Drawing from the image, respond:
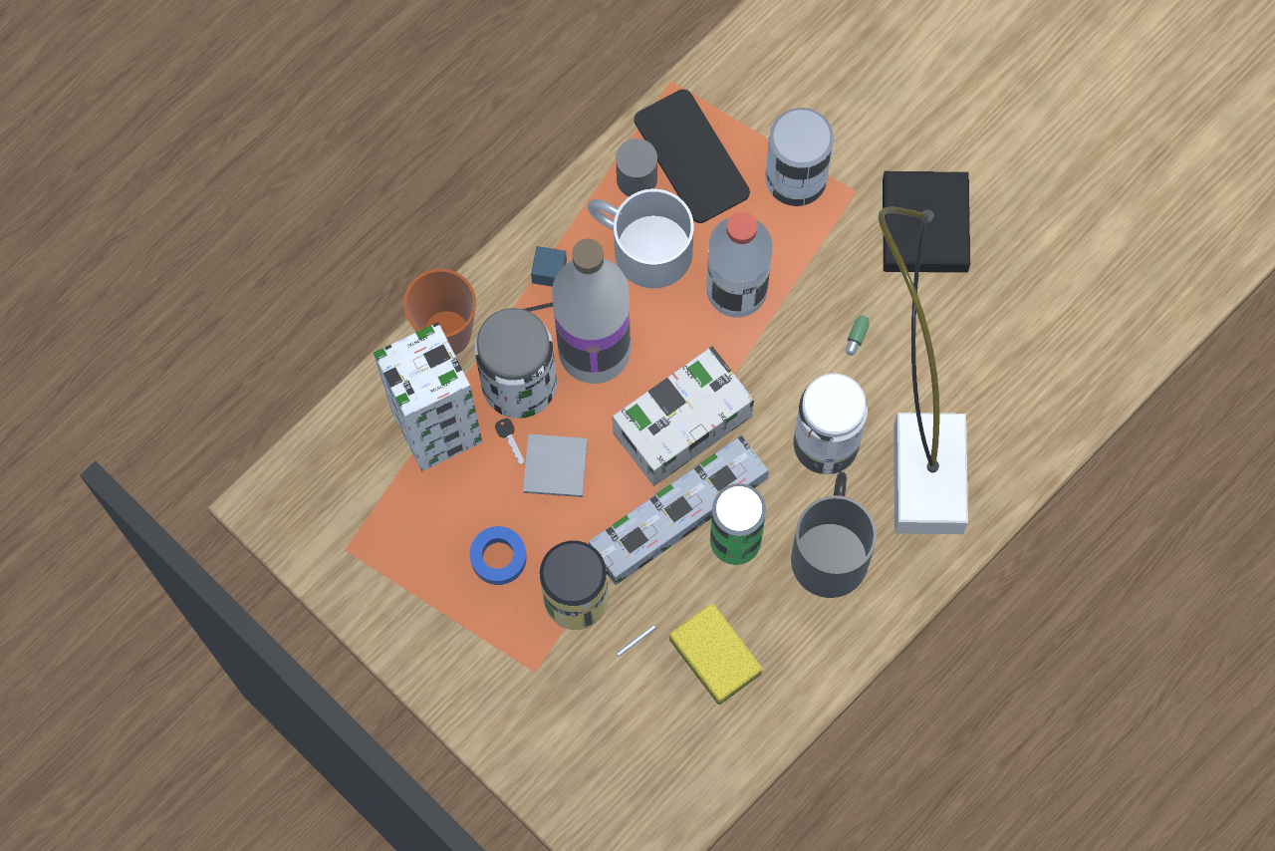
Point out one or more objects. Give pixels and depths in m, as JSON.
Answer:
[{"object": "box", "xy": [675, 509], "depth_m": 2.945}, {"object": "can", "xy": [799, 156], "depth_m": 2.959}]

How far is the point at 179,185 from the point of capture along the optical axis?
3.906 m

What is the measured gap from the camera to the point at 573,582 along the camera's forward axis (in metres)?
2.838

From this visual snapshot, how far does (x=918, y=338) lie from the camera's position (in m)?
3.033

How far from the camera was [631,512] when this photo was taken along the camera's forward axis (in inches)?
115.92

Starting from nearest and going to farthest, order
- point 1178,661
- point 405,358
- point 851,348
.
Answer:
point 405,358, point 851,348, point 1178,661

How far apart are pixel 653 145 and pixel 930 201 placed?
0.301 m

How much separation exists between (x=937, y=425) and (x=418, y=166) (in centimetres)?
122.2

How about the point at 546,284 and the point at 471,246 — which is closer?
the point at 546,284

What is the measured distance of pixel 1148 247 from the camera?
3.059 metres

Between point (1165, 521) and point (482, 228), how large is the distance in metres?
0.985

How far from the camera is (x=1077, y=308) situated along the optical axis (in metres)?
3.041

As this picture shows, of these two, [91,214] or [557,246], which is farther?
[91,214]

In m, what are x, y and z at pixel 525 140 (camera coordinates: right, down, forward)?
(-0.152, -0.387, 3.921)

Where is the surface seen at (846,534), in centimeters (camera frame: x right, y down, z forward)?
(21.5, 11.2, 297.1)

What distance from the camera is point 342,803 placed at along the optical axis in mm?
3674

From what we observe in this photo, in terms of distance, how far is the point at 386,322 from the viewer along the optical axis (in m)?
3.850

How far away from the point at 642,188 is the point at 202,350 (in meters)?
0.993
